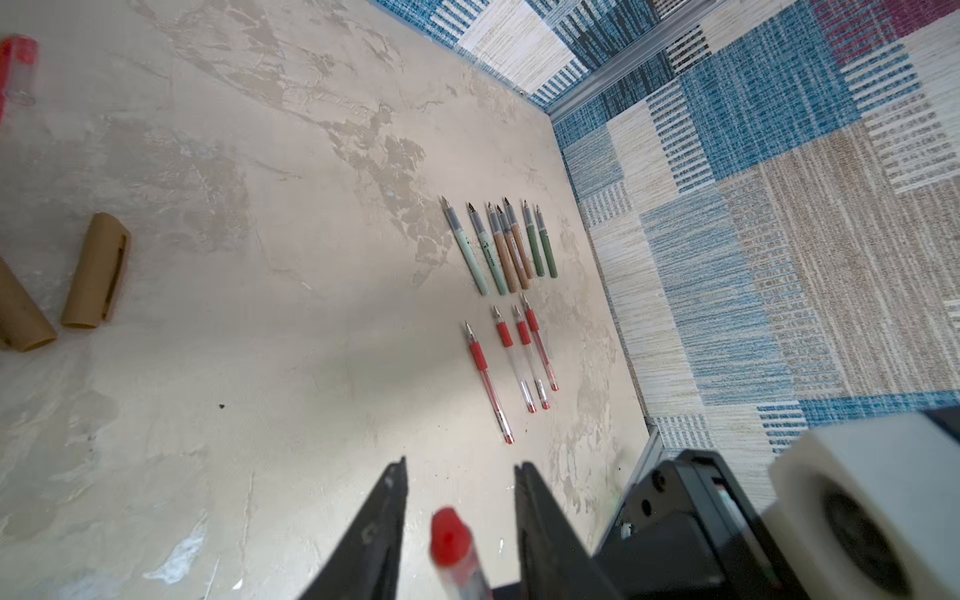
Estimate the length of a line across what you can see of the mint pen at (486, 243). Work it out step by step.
Real span ~ 12.3 cm
Edge pixels: (471, 204), (506, 294)
Span in pixels = sqrt((506 - 471)**2 + (294 - 204)**2) = 97 px
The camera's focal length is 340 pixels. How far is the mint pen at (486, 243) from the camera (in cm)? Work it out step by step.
Depth = focal length * real span / span in pixels = 340 * 12.3 / 97 = 43.1 cm
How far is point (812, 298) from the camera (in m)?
0.576
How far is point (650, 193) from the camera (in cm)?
72.4
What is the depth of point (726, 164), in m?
0.636
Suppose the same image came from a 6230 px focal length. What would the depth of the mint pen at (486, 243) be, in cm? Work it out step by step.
Depth = focal length * real span / span in pixels = 6230 * 12.3 / 97 = 790.0 cm
